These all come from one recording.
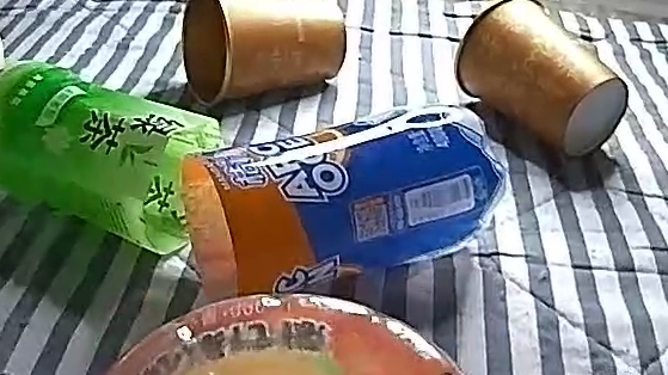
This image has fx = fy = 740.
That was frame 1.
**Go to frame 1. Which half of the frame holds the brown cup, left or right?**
right

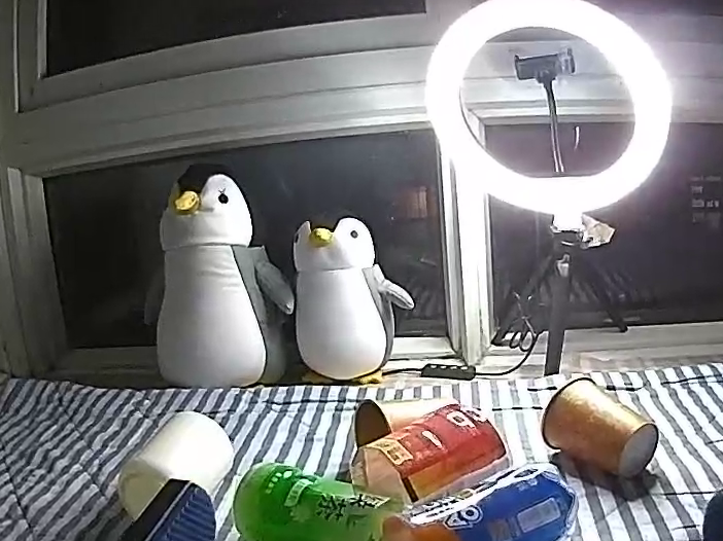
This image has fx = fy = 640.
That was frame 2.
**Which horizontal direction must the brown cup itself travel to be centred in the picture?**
left

